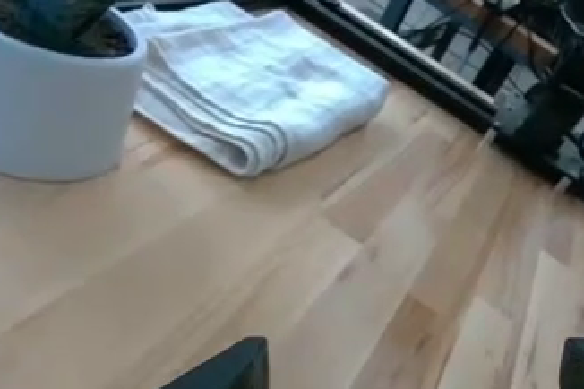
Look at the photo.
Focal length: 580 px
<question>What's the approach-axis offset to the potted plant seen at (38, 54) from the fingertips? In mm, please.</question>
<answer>188 mm along the approach axis.</answer>
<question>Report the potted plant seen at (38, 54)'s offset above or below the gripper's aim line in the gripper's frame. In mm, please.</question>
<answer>The gripper's vertical error to the potted plant seen at (38, 54), expressed in its own frame, is 57 mm up.</answer>
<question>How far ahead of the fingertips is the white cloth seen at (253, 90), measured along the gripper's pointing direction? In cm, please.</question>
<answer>The white cloth seen at (253, 90) is 38.1 cm ahead.</answer>
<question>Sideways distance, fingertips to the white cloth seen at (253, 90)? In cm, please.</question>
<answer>My estimate is 10.8 cm left.</answer>
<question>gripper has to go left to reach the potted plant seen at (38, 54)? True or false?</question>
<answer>true</answer>
